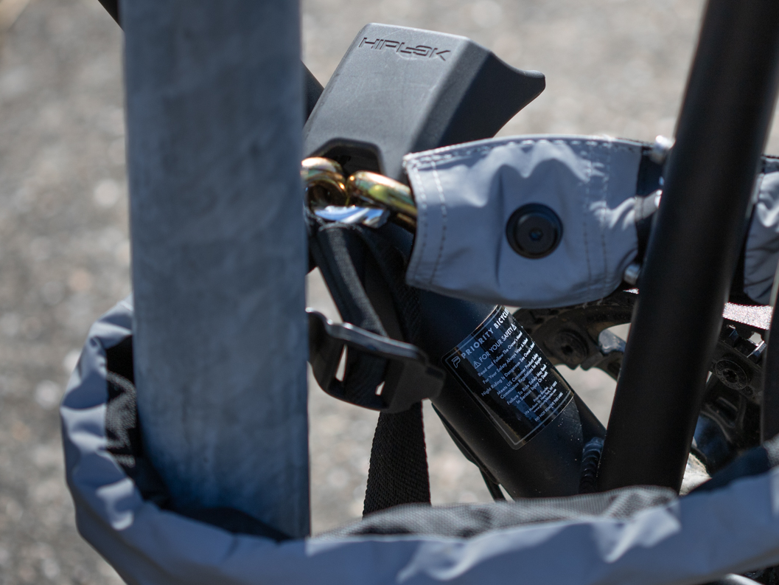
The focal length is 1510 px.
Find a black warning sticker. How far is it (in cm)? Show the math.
Location: (508, 376)
Edge pixels: (474, 329), (544, 425)
Apparent size = sqrt((544 - 474)^2 + (425 - 329)^2) = 119 px
Real size ≈ 6.3 cm
Distance = focal length * real size / apparent size = 1510 * 6.3 / 119 = 79.9 cm
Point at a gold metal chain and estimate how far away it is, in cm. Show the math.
Location: (357, 190)
Edge pixels: (301, 174), (417, 209)
Apparent size = sqrt((417 - 301)^2 + (209 - 174)^2) = 121 px
Real size ≈ 5.8 cm
Distance = focal length * real size / apparent size = 1510 * 5.8 / 121 = 72.4 cm
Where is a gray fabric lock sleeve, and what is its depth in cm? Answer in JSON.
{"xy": [554, 531], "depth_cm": 59.9}
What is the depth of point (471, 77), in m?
0.770
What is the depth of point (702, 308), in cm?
70.3
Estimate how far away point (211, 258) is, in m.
0.581
